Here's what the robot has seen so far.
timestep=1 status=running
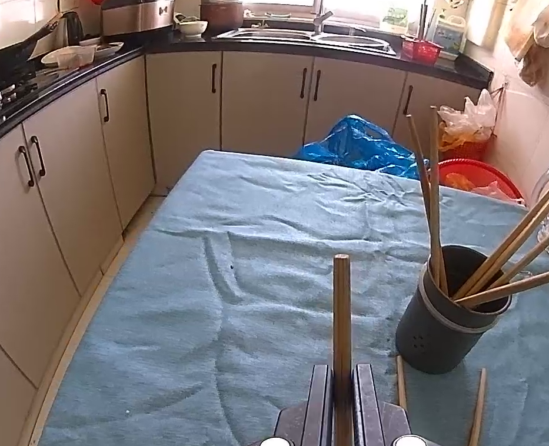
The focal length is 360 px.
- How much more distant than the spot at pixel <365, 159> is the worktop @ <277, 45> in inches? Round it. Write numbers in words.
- Seventeen inches
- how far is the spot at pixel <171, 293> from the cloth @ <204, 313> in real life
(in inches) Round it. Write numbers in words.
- Two inches
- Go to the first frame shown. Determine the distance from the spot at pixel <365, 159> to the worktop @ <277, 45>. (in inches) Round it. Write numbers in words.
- Twenty-nine inches
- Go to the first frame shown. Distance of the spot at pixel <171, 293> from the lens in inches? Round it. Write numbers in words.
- Fifteen inches
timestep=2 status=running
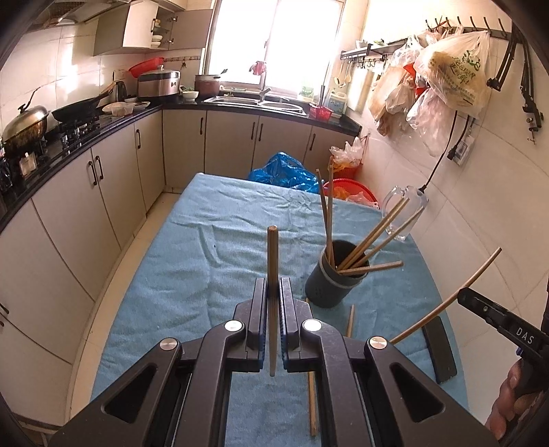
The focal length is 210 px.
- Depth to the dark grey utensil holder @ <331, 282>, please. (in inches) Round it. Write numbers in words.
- Twelve inches
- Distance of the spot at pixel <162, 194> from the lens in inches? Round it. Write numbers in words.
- Sixty-five inches
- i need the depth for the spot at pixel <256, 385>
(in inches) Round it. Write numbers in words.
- Nine inches
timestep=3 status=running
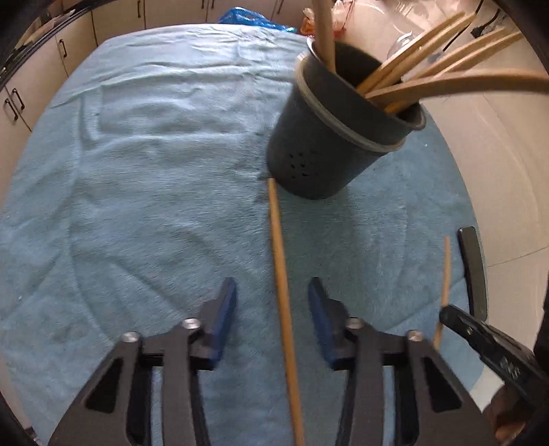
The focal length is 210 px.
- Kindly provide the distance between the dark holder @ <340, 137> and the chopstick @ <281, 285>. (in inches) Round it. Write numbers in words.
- Four inches
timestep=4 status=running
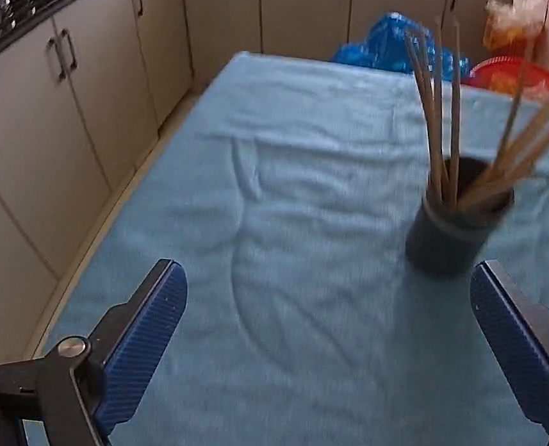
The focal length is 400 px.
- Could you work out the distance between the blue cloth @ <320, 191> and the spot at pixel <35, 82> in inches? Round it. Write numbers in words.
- Thirty-four inches
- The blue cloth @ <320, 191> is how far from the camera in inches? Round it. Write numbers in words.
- Seventeen inches
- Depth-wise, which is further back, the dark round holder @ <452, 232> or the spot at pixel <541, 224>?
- The spot at pixel <541, 224>
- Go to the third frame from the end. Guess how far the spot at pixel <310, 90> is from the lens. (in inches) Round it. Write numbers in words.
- Sixty-three inches
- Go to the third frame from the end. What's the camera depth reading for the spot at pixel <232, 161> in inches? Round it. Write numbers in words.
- Fifty-nine inches
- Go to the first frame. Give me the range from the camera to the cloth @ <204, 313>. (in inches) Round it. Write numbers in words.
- Fourteen inches
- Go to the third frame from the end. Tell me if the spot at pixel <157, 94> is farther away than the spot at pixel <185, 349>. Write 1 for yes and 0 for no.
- 1
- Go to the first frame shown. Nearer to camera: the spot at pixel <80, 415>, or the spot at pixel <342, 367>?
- The spot at pixel <342, 367>
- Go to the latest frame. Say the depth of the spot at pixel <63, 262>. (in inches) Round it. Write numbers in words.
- Forty-five inches
